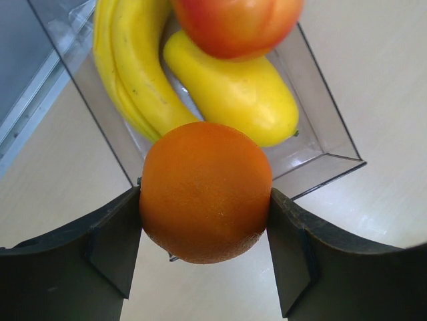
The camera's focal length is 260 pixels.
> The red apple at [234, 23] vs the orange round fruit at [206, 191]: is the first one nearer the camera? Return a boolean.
false
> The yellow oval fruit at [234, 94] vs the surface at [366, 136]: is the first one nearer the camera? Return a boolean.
true
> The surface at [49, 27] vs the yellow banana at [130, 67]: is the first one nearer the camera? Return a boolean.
false
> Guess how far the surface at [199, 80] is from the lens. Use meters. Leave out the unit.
0.19
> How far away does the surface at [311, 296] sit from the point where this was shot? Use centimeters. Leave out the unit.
8
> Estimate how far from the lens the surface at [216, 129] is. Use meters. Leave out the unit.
0.13
